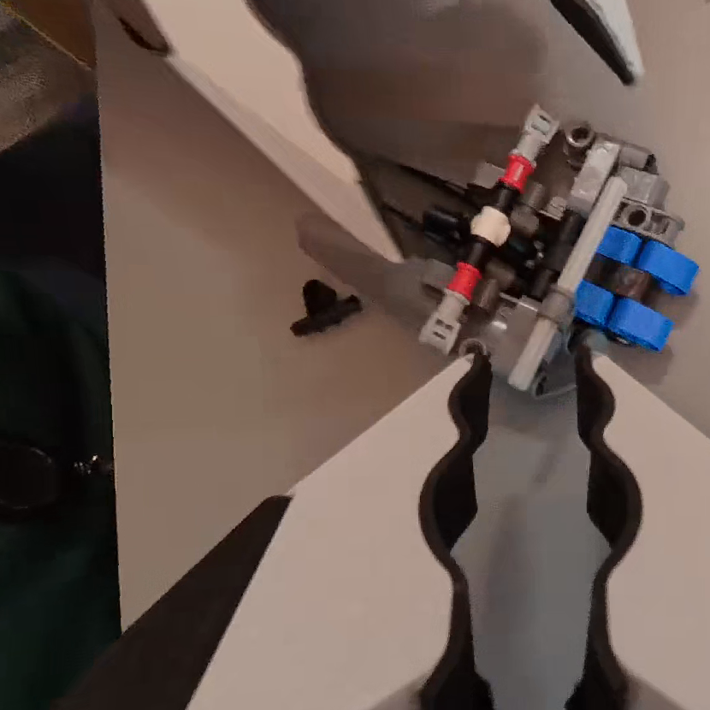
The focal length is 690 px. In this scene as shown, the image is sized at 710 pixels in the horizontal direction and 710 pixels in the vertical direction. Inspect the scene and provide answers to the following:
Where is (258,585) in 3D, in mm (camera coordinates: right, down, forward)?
(-10, 27, 83)

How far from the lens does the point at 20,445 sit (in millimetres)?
274

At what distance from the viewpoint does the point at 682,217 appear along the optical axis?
6.46 inches

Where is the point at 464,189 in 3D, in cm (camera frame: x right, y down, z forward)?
(3.4, -4.8, 20.4)

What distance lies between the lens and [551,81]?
214 mm

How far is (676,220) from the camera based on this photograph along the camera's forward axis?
164 mm

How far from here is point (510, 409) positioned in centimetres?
19.1

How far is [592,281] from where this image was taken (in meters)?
0.171

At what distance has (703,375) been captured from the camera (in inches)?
6.42

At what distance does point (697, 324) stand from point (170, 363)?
0.180 m

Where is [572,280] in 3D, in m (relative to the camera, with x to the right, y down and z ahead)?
(0.054, -0.019, 0.165)

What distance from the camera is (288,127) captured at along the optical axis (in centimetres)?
16.9

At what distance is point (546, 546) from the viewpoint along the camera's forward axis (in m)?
0.173
